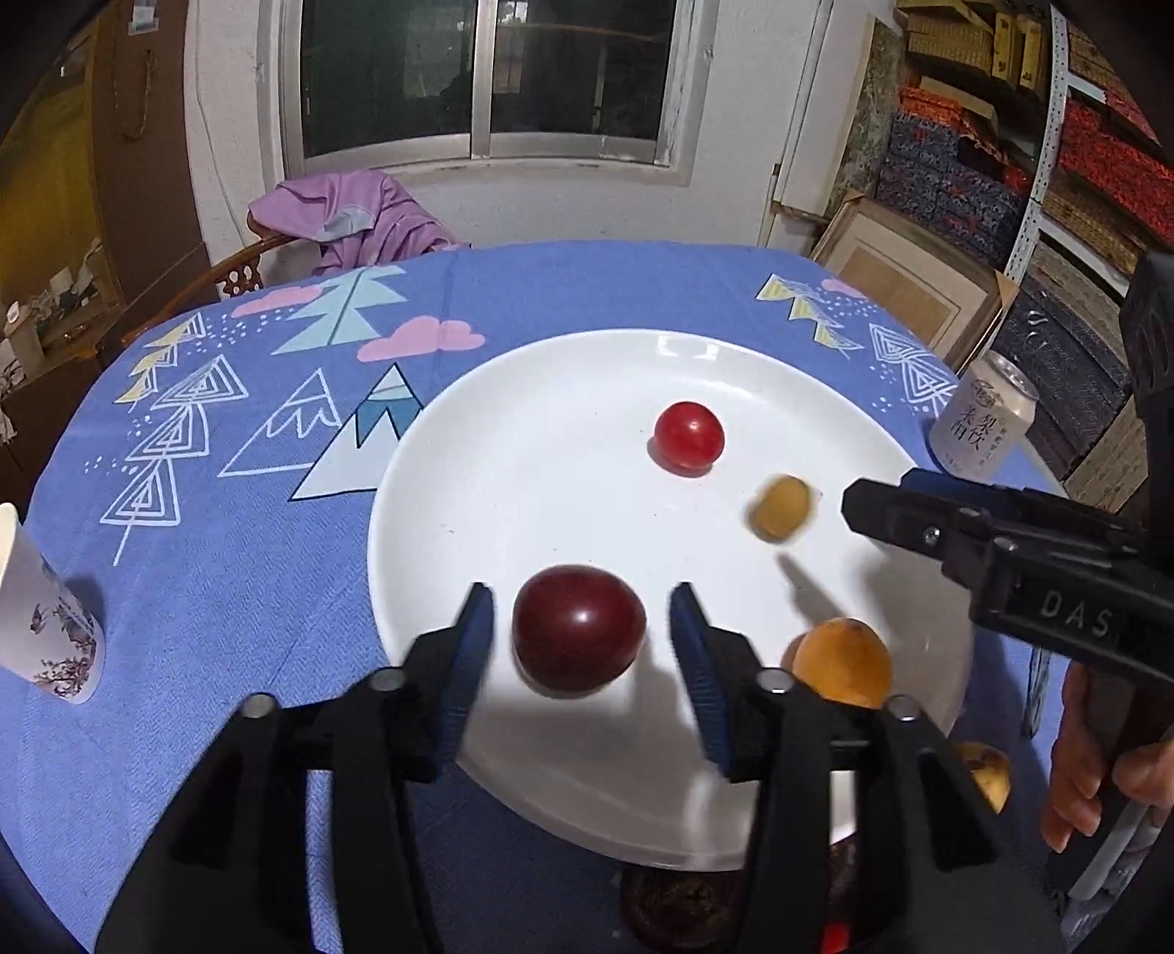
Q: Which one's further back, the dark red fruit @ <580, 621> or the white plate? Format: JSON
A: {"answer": "white plate"}
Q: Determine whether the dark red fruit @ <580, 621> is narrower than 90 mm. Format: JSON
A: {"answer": true}
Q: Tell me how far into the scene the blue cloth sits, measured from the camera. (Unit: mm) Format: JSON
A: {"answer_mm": 181}
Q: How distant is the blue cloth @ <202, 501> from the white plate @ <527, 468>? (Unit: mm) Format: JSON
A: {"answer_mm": 183}
